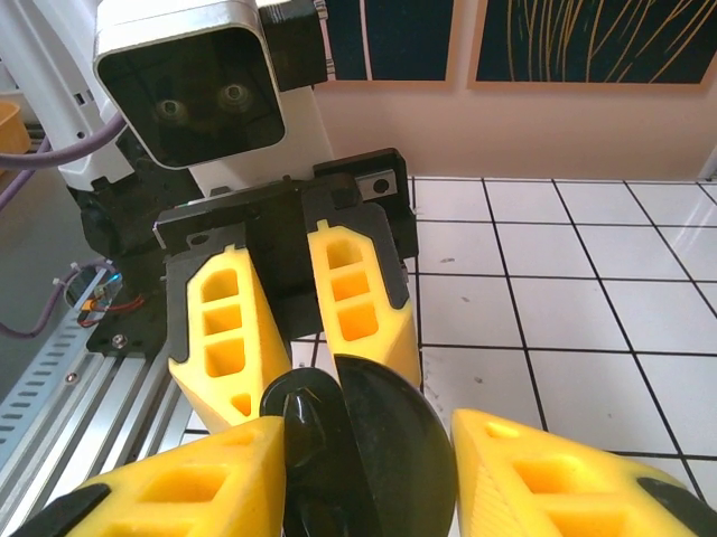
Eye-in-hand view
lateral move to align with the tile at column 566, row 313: right 8.3 inches
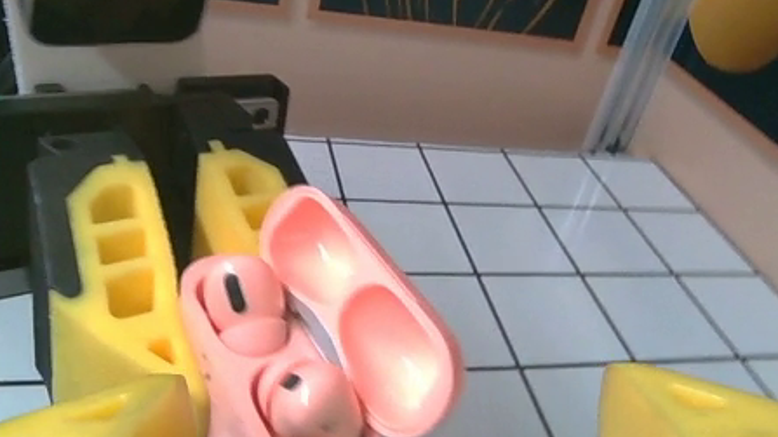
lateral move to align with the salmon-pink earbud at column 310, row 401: left 0.5 inches
